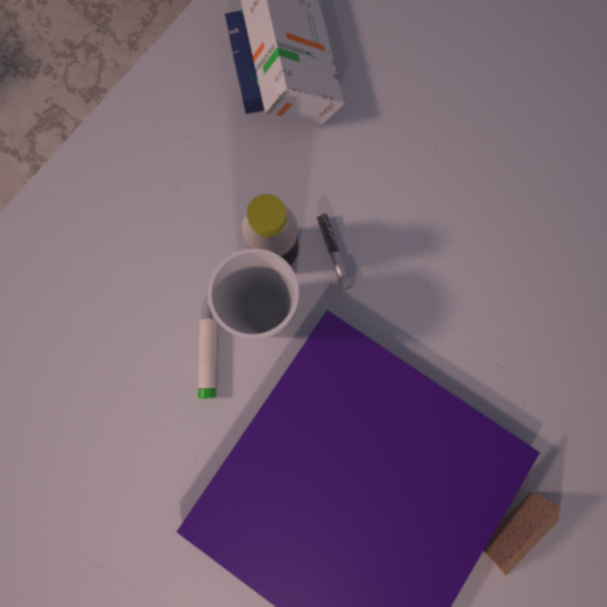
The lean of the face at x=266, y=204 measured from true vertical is 90 deg.
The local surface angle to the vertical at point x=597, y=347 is 90 deg.
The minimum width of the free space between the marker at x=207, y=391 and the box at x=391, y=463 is 0.041 metres.
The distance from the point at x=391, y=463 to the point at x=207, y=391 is 0.179 metres.
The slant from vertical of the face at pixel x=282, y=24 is 54 deg.
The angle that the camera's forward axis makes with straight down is 9 deg.
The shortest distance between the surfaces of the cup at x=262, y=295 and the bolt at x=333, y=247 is 0.048 metres.
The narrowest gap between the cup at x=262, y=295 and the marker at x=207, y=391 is 0.022 metres.
